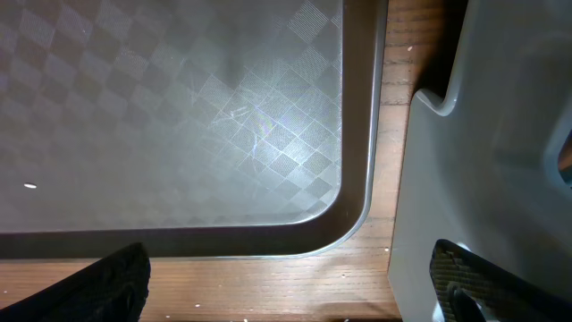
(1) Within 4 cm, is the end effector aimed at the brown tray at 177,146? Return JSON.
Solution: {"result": false}
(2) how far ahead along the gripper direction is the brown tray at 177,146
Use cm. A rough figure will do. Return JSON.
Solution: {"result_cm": 7}
